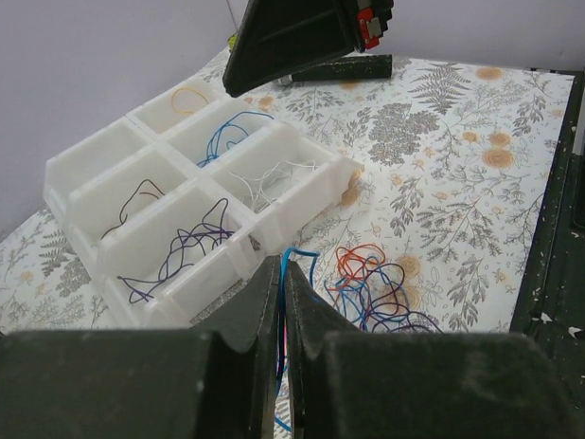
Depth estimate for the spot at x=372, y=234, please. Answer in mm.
about 473mm

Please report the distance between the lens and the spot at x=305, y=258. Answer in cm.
about 46.8cm

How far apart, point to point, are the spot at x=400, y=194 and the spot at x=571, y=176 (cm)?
about 21.5cm

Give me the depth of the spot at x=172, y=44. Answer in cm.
about 78.9cm

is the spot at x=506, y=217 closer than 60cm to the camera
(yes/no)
yes

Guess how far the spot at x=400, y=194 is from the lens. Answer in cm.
about 50.6cm

